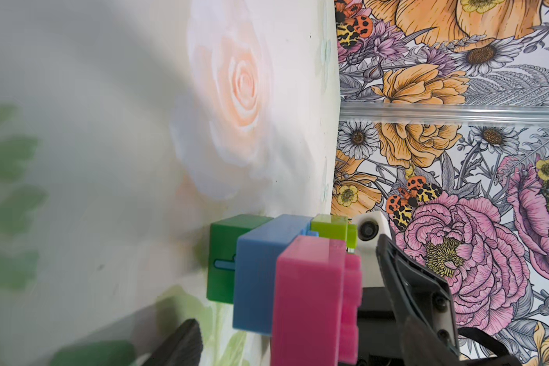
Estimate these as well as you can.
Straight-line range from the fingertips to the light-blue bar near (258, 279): 1.1 in.
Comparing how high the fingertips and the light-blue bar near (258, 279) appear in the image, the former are lower.
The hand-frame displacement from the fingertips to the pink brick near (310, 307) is 0.1 in right, 1.0 in up and 0.4 in back.
